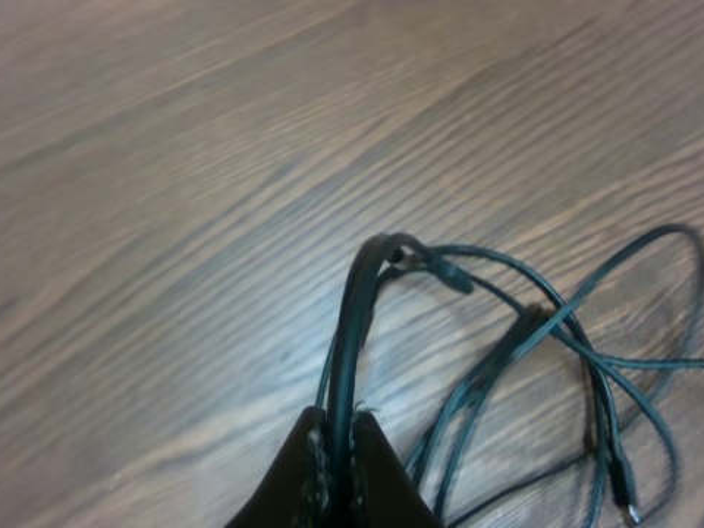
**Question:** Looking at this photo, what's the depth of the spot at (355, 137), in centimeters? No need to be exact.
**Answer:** Around 32 centimeters.

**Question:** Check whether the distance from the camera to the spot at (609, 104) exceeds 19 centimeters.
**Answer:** Yes

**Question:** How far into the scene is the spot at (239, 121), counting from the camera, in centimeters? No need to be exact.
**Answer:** It's 32 centimeters away.

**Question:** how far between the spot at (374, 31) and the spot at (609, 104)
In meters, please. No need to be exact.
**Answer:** Roughly 0.18 meters.

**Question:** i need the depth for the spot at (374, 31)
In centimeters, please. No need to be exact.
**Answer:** Depth: 36 centimeters.

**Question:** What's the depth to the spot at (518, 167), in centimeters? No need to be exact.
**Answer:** 32 centimeters or so.

